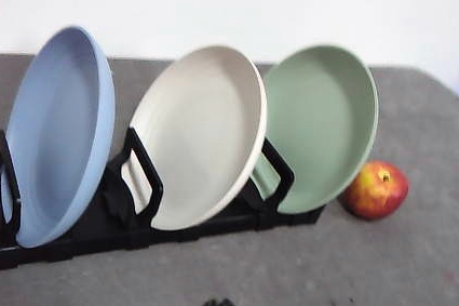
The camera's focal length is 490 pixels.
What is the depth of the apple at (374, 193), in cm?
61.9
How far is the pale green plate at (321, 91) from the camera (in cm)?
58.1
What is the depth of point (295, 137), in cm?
60.5
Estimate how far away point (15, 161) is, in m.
0.484
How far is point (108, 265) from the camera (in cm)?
48.4
